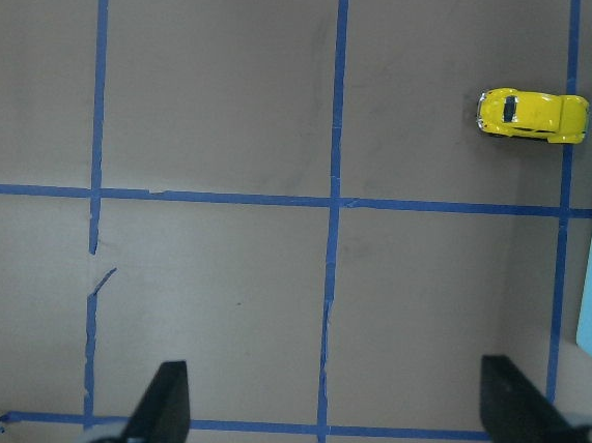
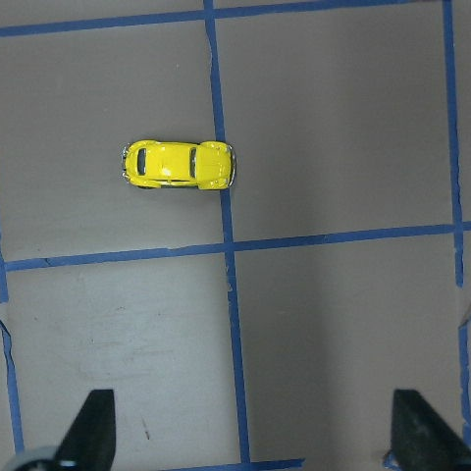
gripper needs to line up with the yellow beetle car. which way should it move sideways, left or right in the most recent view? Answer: left
